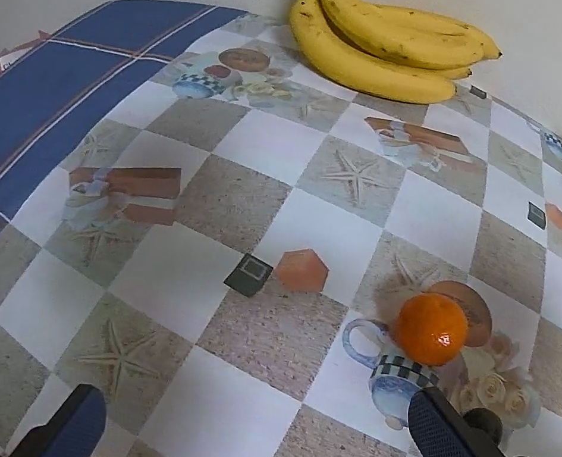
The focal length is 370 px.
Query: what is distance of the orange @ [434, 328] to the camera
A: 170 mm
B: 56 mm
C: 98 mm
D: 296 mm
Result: A: 170 mm
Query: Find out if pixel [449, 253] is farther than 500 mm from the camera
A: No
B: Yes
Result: A: No
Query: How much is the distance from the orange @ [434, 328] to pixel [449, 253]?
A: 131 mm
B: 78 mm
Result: B: 78 mm
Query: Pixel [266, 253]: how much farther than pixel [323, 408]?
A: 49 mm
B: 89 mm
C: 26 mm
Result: A: 49 mm
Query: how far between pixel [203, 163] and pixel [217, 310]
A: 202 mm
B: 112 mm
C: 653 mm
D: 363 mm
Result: B: 112 mm
